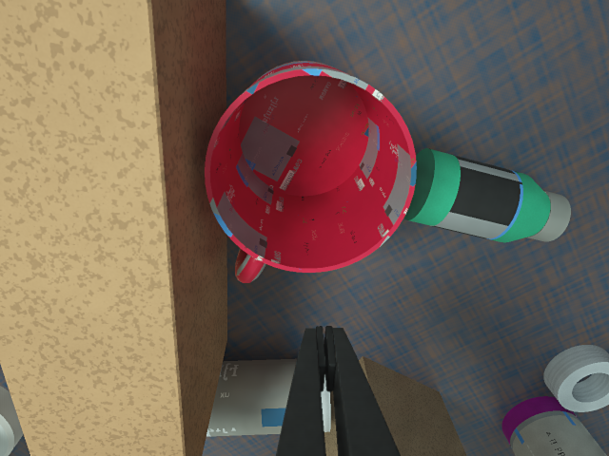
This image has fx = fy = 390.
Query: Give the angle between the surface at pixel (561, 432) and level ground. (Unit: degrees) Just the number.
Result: 90
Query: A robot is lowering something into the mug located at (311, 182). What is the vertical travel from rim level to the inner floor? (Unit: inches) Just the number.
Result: 3.5
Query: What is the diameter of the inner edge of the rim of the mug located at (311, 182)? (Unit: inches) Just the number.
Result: 3.0
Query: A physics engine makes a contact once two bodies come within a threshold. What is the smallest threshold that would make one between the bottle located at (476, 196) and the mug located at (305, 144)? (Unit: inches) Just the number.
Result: 1.1
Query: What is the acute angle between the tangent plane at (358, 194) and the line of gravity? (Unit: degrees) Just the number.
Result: 0
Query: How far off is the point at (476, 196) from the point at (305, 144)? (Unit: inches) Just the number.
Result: 3.9
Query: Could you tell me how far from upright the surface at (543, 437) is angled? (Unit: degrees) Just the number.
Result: 0
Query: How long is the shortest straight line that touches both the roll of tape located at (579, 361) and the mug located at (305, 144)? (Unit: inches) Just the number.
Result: 9.2
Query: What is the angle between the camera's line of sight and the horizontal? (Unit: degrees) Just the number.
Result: 65
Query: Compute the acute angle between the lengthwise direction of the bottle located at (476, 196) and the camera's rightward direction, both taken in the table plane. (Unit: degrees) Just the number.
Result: 15
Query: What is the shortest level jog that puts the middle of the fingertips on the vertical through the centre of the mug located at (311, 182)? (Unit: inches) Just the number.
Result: 1.6
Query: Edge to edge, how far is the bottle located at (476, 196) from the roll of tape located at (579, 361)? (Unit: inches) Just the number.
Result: 5.1
